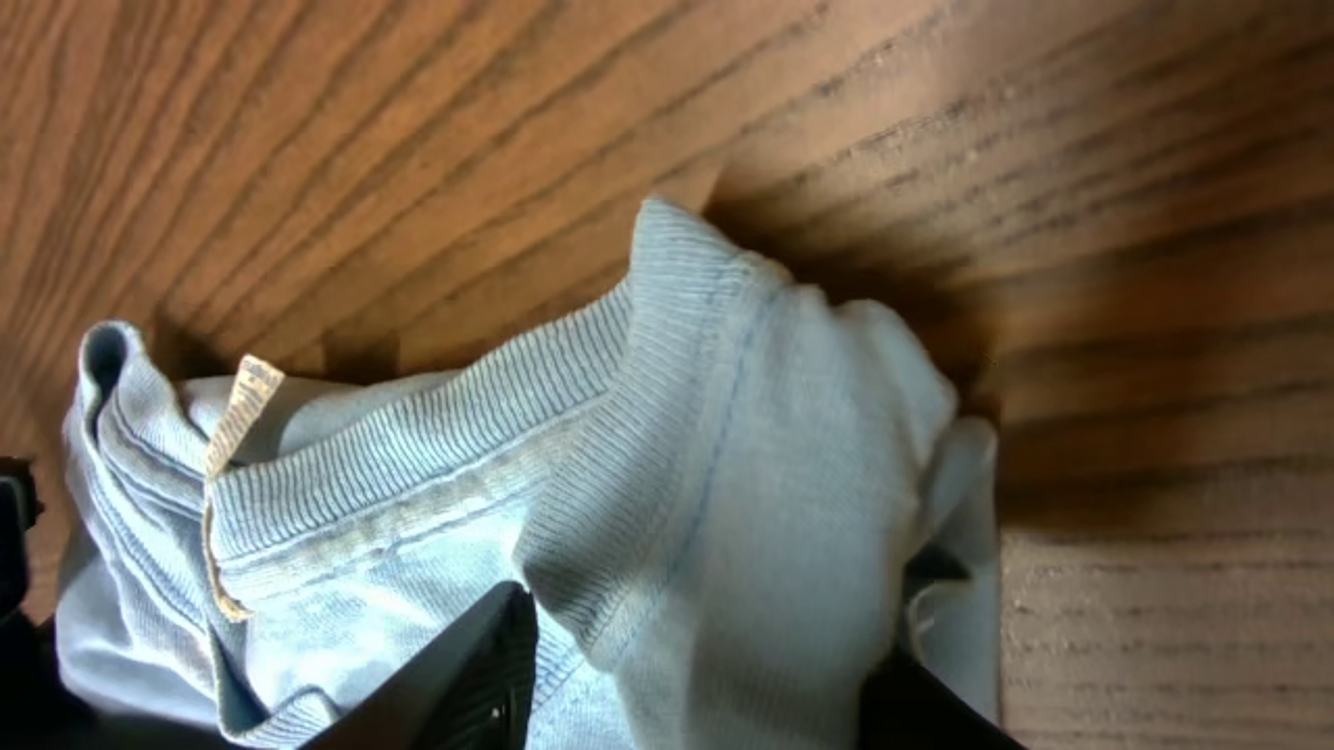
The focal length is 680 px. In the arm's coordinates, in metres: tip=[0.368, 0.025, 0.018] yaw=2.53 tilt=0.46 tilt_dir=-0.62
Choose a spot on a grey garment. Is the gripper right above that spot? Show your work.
Grey garment: pixel (697, 461)
Going straight down, the gripper lands at: (659, 619)
Error right in the image ≈ 0.003 m
Error up in the image ≈ 0.024 m
Image right, in the arm's axes = (cos(yaw), sin(yaw)) = (cos(2.53), sin(2.53)) = (-0.819, 0.574)
Image up, in the arm's axes = (-sin(yaw), cos(yaw)) = (-0.574, -0.819)
Move = error right × image right + error up × image up = 0.003 × (-0.819, 0.574) + 0.024 × (-0.574, -0.819) = (-0.016, -0.018) m
New position = tip + move = (0.368, 0.025) + (-0.016, -0.018) = (0.352, 0.007) m
Length of the move = √((-0.016)² + (-0.018)²) = 0.024 m
Lined up (within 0.02 m)? 0.024 ≥ 0.02, so no
